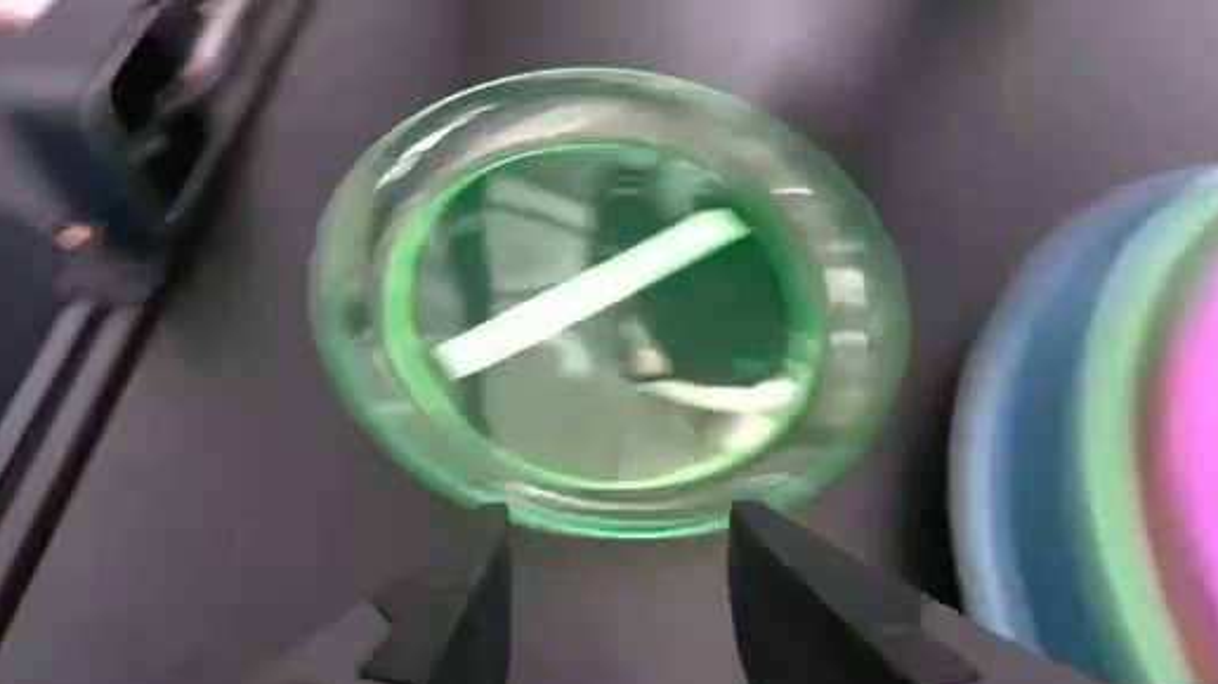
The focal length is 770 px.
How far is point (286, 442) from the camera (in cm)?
20.0
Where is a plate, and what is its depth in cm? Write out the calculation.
Pixel: (600, 298)
Endpoints: (312, 303), (902, 303)
Size in the image = 902 − 312 = 590 px
Real size ≈ 17.5 cm
Distance = focal length × real size ÷ size in the image = 770 × 17.5 ÷ 590 = 22.8 cm
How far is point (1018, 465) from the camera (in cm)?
17.5
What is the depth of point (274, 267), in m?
0.227
